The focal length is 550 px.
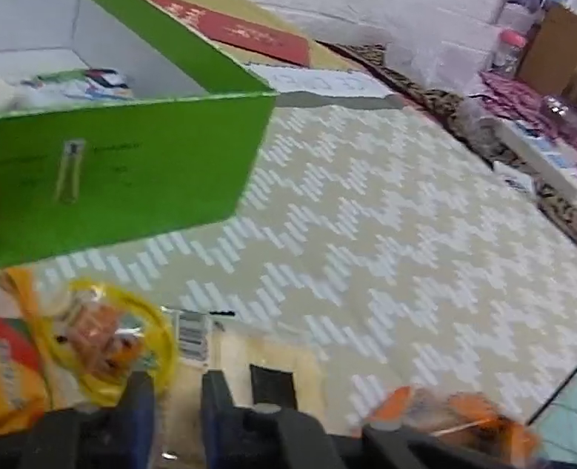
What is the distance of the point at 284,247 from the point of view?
0.270m

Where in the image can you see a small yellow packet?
[112,336]

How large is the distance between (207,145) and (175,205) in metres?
0.032

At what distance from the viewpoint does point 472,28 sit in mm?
1247

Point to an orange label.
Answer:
[449,414]

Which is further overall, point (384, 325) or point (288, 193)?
point (288, 193)

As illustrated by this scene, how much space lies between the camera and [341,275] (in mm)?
267

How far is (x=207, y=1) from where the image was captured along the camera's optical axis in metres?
0.592

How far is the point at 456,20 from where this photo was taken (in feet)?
3.904

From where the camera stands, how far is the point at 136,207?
0.220m

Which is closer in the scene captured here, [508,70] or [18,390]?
[18,390]

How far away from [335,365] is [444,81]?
810 mm

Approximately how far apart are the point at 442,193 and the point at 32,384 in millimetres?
320

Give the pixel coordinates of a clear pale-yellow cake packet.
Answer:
(264, 373)

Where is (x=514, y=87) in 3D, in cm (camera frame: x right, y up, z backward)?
(57.9, 36.4, -127.8)

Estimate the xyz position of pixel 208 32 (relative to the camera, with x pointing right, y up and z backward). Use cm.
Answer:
(-7.1, 19.1, -49.5)

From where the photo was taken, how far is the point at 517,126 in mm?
851

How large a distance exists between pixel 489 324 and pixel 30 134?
243 millimetres

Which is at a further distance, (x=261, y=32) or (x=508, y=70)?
(x=508, y=70)

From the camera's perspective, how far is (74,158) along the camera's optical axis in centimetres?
18.1
